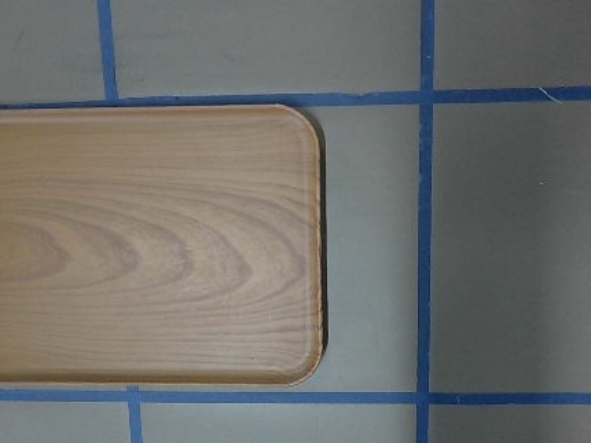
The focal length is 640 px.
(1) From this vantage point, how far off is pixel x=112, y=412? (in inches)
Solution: 21.3 inches
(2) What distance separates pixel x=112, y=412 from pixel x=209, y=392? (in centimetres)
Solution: 8.7 centimetres
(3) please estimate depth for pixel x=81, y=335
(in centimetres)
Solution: 53.5 centimetres
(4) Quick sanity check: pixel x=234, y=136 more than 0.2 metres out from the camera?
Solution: yep
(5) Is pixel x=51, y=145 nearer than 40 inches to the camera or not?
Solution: yep
